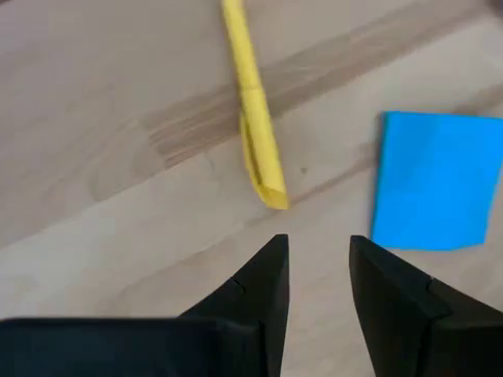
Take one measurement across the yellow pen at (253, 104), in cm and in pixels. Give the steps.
True size ≈ 1.3 cm
Edge pixels: (240, 107), (266, 102)
Size in the image = √((266 - 240)² + (107 - 102)²) = 26 px
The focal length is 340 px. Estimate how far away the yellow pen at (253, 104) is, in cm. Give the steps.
Distance = focal length × true size / size in the image = 340 × 1.3 / 26 = 17.0 cm
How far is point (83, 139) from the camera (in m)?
0.159
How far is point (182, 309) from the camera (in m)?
0.185
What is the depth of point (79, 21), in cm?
14.9
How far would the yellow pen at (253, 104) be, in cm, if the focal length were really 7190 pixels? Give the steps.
Distance = focal length × true size / size in the image = 7190 × 1.3 / 26 = 359.5 cm
